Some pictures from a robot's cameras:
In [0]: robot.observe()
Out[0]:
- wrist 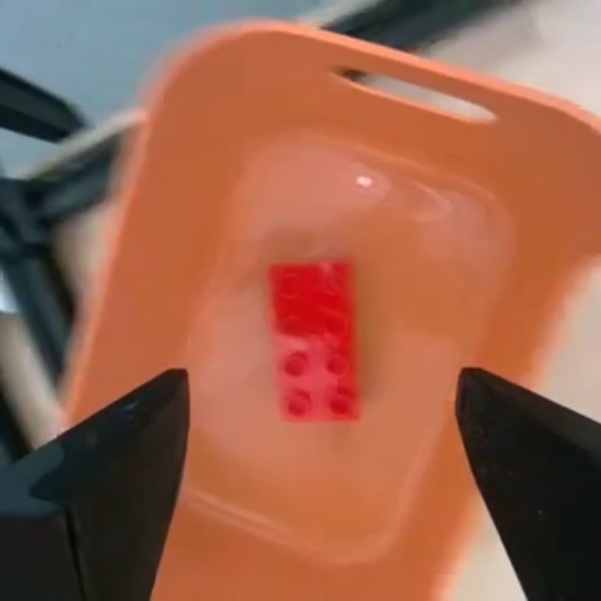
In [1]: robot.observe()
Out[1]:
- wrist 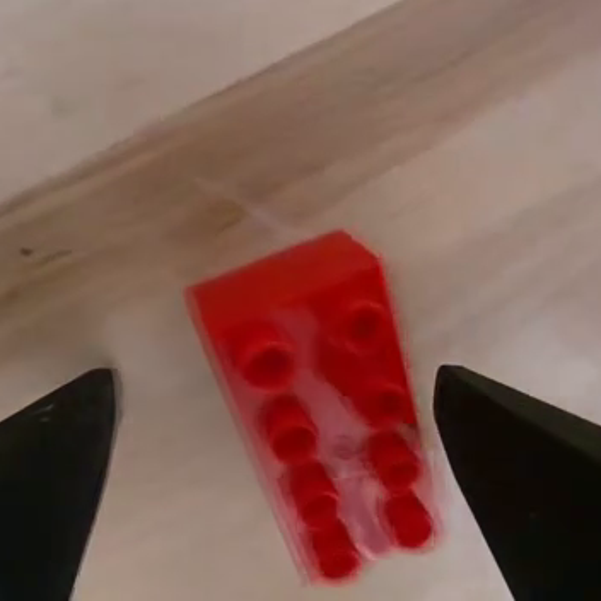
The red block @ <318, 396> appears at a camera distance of 0.10 meters.
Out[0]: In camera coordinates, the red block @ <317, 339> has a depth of 0.21 meters.
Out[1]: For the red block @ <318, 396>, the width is 0.03 meters.
